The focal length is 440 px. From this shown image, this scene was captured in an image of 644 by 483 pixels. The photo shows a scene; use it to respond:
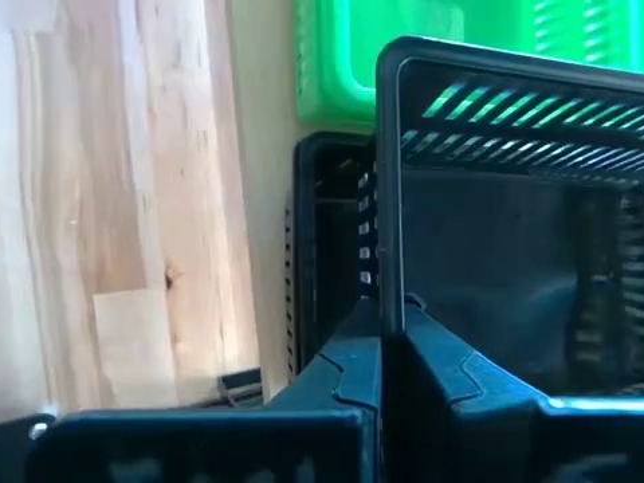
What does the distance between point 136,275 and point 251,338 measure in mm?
97

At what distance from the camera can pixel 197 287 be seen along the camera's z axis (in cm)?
32.6

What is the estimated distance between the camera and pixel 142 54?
1.016ft

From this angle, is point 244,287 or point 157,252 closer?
point 157,252

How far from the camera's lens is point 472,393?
61 millimetres

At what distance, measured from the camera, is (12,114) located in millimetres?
280

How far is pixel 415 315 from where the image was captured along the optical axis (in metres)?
0.093

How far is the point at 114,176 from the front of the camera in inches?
11.93

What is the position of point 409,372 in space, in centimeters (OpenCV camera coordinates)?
(1.6, 2.4, 8.0)

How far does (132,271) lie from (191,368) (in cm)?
8.2

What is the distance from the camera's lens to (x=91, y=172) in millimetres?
297

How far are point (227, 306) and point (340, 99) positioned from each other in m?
0.237

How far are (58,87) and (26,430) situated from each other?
21.5 cm

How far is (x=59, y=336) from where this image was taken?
0.290 metres

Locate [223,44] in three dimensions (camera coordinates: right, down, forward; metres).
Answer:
(-0.074, -0.149, 0.333)

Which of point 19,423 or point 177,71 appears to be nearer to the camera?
point 19,423

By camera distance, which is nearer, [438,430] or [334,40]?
[438,430]

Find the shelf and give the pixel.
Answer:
(325, 255)
